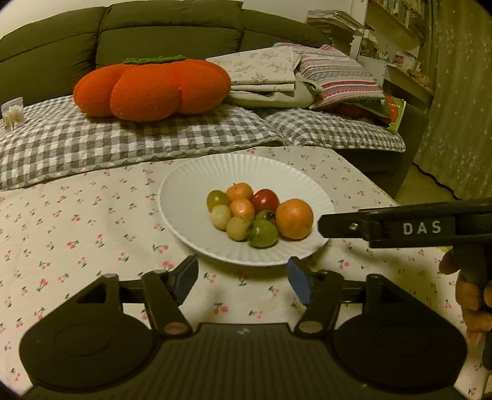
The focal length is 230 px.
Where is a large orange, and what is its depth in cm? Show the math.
Location: (294, 218)
Endpoints: (294, 198), (294, 240)
Span in pixels = 240 − 198 = 42 px
Real span ≈ 4.3 cm
Depth = focal length × real span ÷ span in pixels = 230 × 4.3 ÷ 42 = 23.5 cm
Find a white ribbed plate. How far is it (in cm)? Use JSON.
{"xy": [184, 197], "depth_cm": 27.3}
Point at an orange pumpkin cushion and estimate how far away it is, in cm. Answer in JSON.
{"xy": [151, 89], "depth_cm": 32.9}
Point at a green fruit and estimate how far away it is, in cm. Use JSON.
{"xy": [263, 234], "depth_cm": 21.9}
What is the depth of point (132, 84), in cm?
31.7
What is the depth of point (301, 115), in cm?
56.8
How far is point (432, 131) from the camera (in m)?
1.464
